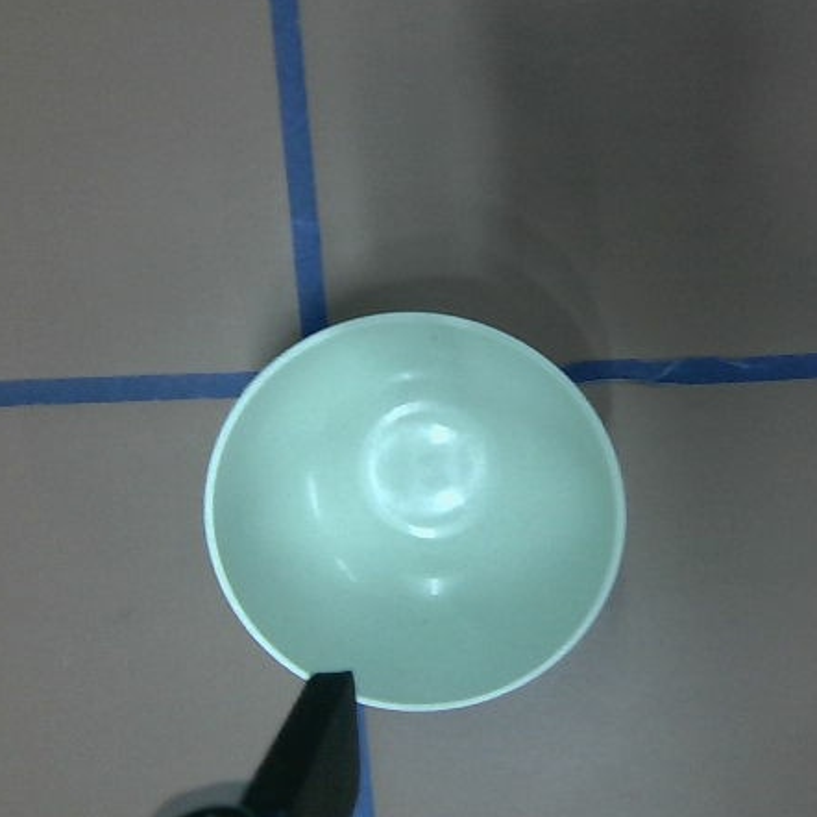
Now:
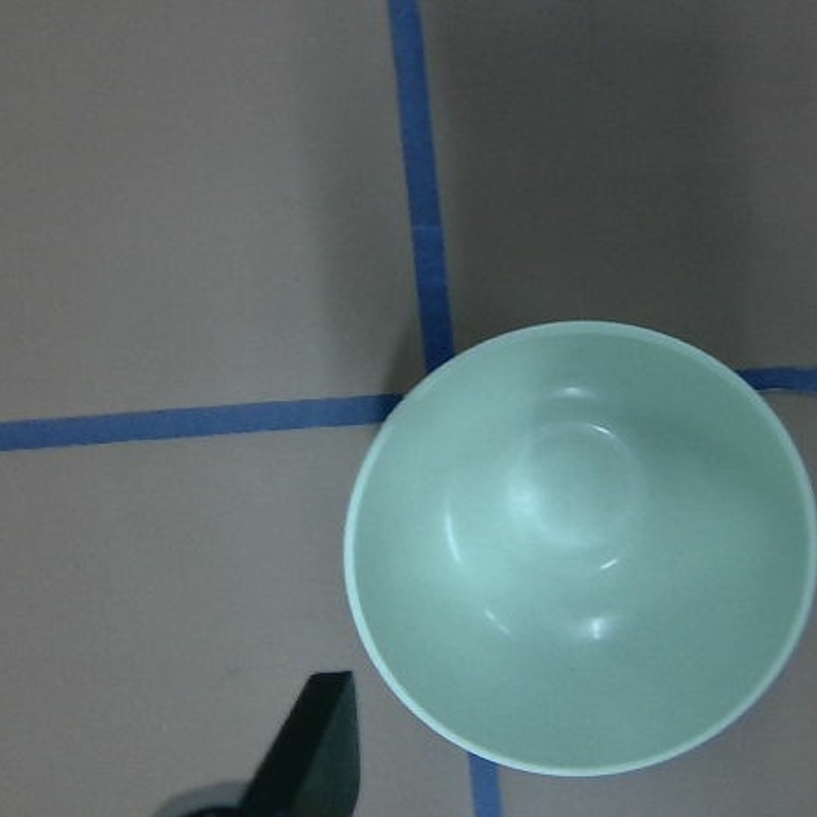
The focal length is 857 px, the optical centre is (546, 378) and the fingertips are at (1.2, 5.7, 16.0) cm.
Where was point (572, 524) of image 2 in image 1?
[425, 492]
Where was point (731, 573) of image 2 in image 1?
[549, 539]
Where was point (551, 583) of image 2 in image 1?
[404, 544]
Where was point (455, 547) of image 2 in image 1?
[317, 509]
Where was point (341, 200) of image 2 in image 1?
[226, 195]
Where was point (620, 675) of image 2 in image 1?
[460, 625]
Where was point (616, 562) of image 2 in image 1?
[461, 528]
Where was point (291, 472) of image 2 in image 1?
[180, 437]
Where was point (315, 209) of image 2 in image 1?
[202, 203]
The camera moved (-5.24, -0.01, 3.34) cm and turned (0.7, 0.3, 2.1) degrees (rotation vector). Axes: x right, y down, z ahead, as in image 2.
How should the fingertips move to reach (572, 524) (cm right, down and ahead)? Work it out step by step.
Same point in image 1: (425, 492)
Lens distortion: small
Without the rotation = (425, 492) rotated by (-0.7, -0.3, -2.1) degrees = (425, 507)
Disparity in x = 425 − 572 = -147 px
Pixels from centre = 425 − 546 = -121 px
Depth = (focal length × move right − pixels from centre × move ahead) / disparity = (857 × (-5.24) − (-121) × 3.34) / (-147) = (-4490.68 − (-404.14)) / (-147) = -4086.54 / (-147) = 27.8 cm
Right of the camera = (x − centre x) × depth / focal length = (572 − 546) × 27.8 / 857 = 0.8 cm
Down from the camera = (y − centre y) × depth / focal length = (524 − 378) × 27.8 / 857 = 4.7 cm
Offset = (right, down, depth) − fingertips = (0.8, 4.7, 27.8) − (1.2, 5.7, 16.0) = (-0.4, -1.0, 11.8) cm
Between the fingers? no
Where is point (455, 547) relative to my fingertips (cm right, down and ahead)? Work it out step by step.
Same point in image 1: (317, 509)
Lens distortion: small
Without the rotation = (317, 509) rotated by (-0.7, -0.3, -2.1) degrees = (317, 528)
Disparity in x = 317 − 455 = -138 px
Pixels from centre = 317 − 546 = -229 px
Depth = (focal length × move right − pixels from centre × move ahead) / disparity = (857 × (-5.24) − (-229) × 3.34) / (-138) = (-4490.68 − (-764.86)) / (-138) = -3725.82 / (-138) = 27.0 cm
Right of the camera = (x − centre x) × depth / focal length = (455 − 546) × 27.0 / 857 = -2.9 cm
Down from the camera = (y − centre y) × depth / focal length = (547 − 378) × 27.0 / 857 = 5.3 cm
Offset = (right, down, depth) − fingertips = (-2.9, 5.3, 27.0) − (1.2, 5.7, 16.0) = (-4.1, -0.4, 11.0) cm
Between the fingers? no
